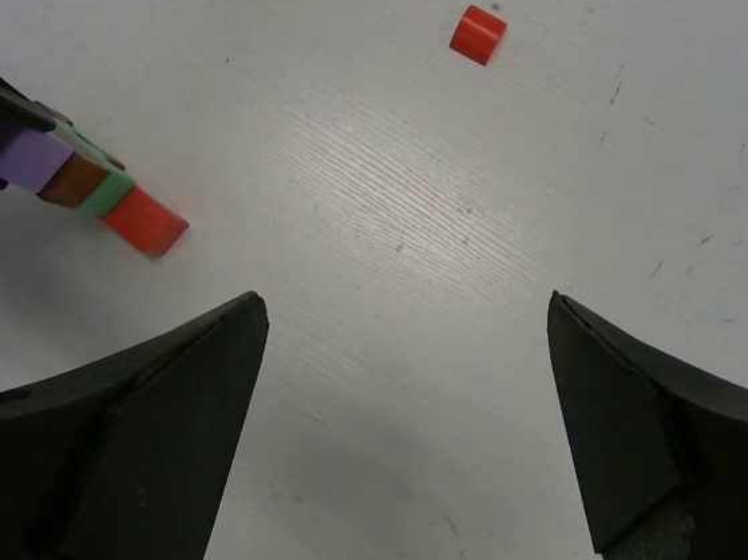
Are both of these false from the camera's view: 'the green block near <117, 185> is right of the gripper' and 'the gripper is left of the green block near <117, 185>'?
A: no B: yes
B
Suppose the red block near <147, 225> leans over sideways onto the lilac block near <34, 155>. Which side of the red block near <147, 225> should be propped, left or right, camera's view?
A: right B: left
B
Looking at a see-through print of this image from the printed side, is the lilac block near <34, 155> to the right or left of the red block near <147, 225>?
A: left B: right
A
